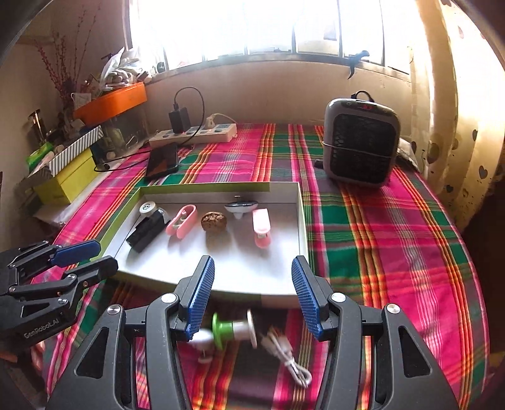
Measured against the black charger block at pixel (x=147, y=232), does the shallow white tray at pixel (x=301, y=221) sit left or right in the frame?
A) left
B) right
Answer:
B) right
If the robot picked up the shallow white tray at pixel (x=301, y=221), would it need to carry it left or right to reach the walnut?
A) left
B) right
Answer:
A) left
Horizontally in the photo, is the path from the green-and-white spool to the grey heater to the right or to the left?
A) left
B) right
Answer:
B) right
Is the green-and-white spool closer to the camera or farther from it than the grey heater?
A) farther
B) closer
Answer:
B) closer
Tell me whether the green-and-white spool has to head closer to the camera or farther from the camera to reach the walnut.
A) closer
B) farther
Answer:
B) farther
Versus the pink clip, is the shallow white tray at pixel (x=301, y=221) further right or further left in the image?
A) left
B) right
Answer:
B) right
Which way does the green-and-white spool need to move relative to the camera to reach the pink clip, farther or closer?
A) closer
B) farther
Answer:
B) farther
